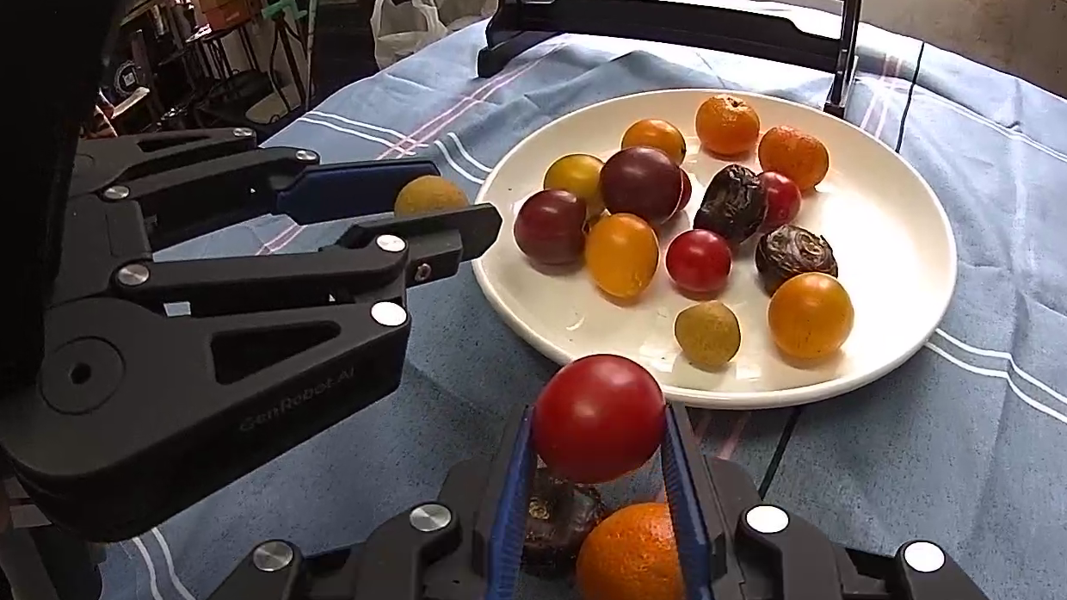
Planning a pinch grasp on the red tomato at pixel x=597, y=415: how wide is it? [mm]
About 28 millimetres.
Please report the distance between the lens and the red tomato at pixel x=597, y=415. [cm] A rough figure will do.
The depth is 11 centimetres.
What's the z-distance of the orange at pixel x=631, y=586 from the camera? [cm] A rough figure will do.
Roughly 14 centimetres.
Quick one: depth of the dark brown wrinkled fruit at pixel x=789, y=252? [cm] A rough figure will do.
It's 24 centimetres away.
